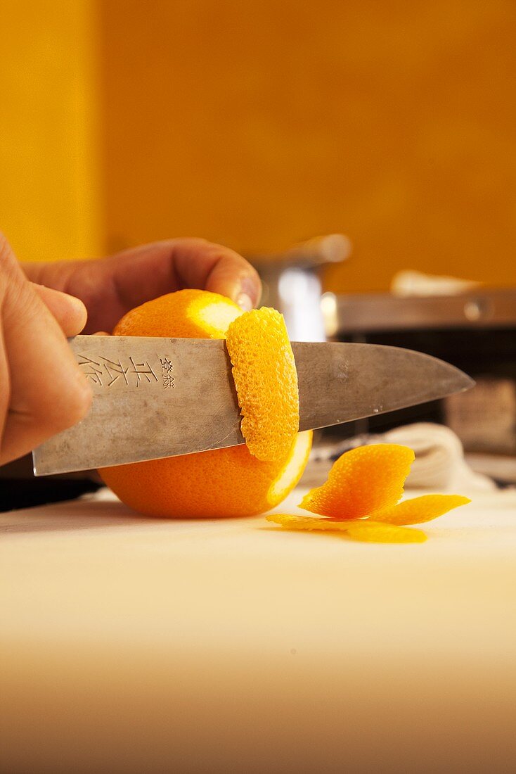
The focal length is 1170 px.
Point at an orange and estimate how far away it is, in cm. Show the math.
Location: (202, 469)
Endpoints: (171, 294), (218, 516)
Size in the image = sqrt((218 - 171)^2 + (516 - 294)^2) = 227 px
Actual size: about 8.2 cm
Distance = focal length * actual size / size in the image = 1170 * 8.2 / 227 = 42.3 cm
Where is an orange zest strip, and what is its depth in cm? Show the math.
Location: (349, 527)
Endpoints: (267, 518), (424, 538)
Size in the image = sqrt((424 - 267)^2 + (538 - 518)^2) = 158 px
Actual size: about 5.2 cm
Distance = focal length * actual size / size in the image = 1170 * 5.2 / 158 = 38.5 cm
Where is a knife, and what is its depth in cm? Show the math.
Location: (206, 395)
Endpoints: (36, 450), (472, 379)
Size in the image = sqrt((472 - 36)^2 + (450 - 379)^2) = 442 px
Actual size: about 15.4 cm
Distance = focal length * actual size / size in the image = 1170 * 15.4 / 442 = 40.8 cm
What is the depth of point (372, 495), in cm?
41.5
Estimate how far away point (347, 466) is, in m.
0.417
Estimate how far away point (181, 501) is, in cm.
42.3
